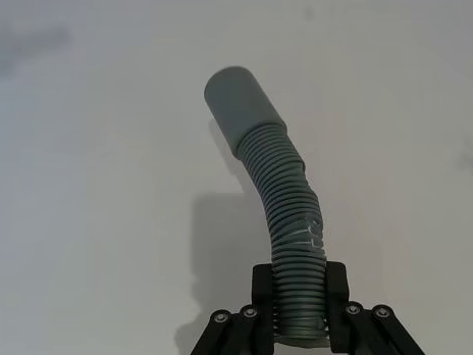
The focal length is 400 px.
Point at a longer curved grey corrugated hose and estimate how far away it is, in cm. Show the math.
Position in the image: (290, 216)
Endpoints: (237, 66), (319, 346)
Apparent size = √((319 - 237)² + (346 - 66)²) = 292 px
Actual size ≈ 13.2 cm
Distance = focal length · actual size / apparent size = 400 · 13.2 / 292 = 18.1 cm
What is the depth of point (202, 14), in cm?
29.2
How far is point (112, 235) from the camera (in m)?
0.22
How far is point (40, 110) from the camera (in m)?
0.27
